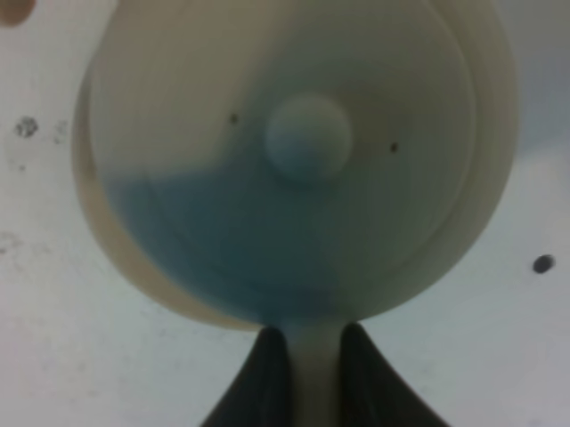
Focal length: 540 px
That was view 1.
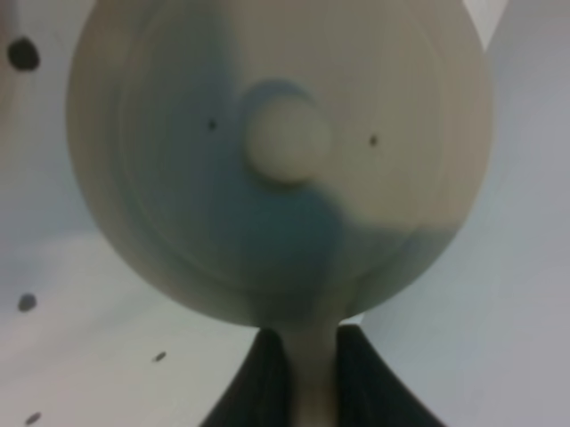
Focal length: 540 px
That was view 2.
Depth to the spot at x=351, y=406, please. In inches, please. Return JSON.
{"estimate_in": 3.6}
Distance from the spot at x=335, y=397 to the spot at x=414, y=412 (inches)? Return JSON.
{"estimate_in": 1.2}
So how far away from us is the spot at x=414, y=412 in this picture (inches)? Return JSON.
{"estimate_in": 3.2}
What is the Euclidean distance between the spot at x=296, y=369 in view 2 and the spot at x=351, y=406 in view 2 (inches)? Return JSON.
{"estimate_in": 0.7}
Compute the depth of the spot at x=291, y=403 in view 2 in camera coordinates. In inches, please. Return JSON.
{"estimate_in": 4.2}
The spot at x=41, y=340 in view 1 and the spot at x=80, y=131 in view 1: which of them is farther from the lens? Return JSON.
{"estimate": "spot at x=41, y=340 in view 1"}
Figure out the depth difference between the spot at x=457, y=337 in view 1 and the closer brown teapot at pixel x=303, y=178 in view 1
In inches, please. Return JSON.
{"estimate_in": 1.4}
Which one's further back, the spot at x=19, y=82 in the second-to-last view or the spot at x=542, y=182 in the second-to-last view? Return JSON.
{"estimate": "spot at x=542, y=182 in the second-to-last view"}
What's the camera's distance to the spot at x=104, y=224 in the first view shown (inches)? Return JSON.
{"estimate_in": 6.7}
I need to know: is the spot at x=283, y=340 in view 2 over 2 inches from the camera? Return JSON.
{"estimate": true}
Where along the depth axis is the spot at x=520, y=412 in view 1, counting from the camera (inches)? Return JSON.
{"estimate_in": 8.3}
